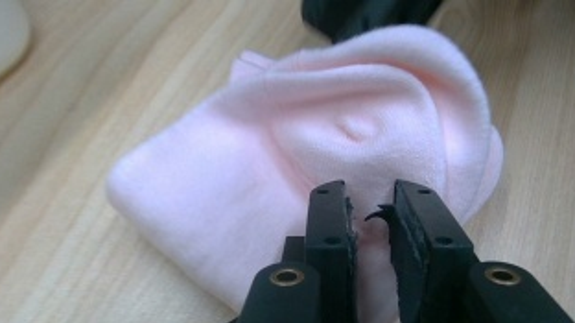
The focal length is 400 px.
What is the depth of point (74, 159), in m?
0.13
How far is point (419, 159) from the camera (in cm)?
9.5
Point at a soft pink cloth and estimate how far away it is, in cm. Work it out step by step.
Pixel: (363, 113)
Edges: (215, 296), (417, 28)
Apparent span = √((417 − 215)² + (296 − 28)²) = 336 px
Physical span ≈ 8.1 cm
Distance = focal length × physical span ÷ apparent span = 400 × 8.1 ÷ 336 = 9.6 cm
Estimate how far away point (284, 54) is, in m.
0.16
